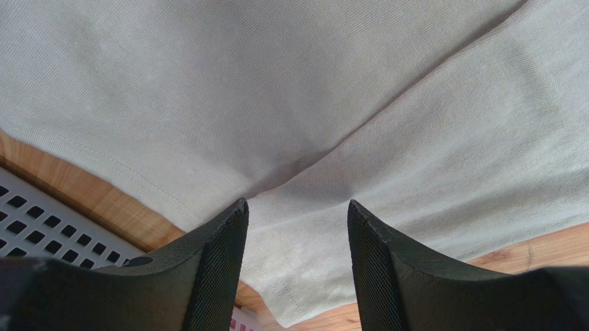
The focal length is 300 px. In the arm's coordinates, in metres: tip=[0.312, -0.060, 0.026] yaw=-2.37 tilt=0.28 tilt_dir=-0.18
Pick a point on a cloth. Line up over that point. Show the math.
Cloth: at (332, 124)
Going straight down, the gripper lands at: (301, 190)
Error right in the picture ≈ 0.013 m
Error up in the picture ≈ 0.038 m
Picture right, in the arm's axes = (cos(yaw), sin(yaw)) = (cos(-2.37), sin(-2.37)) = (-0.717, -0.697)
Picture up, in the arm's axes = (-sin(yaw), cos(yaw)) = (0.697, -0.717)
Move = error right · picture right + error up · picture up = 0.013 · (-0.717, -0.697) + 0.038 · (0.697, -0.717) = (0.017, -0.036) m
Goal = tip + move = (0.312, -0.060) + (0.017, -0.036) = (0.329, -0.096) m
Length of the move = √(0.017² + (-0.036)²) = 0.040 m
Already lined up (within 0.02 m)? 0.040 ≥ 0.02, so no
